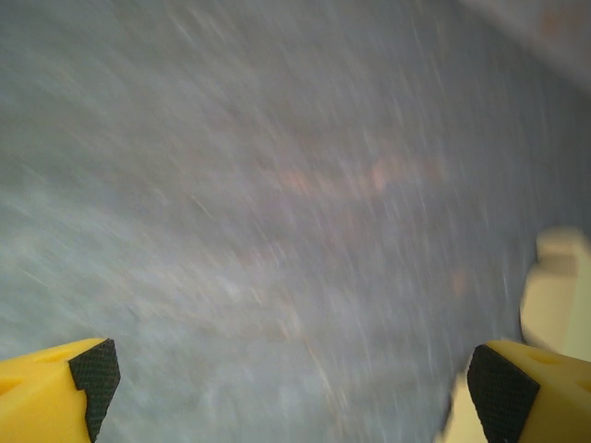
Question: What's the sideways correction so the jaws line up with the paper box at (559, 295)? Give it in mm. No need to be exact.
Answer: Right: 242 mm.

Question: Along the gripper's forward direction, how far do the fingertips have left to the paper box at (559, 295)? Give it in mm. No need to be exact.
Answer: 203 mm.

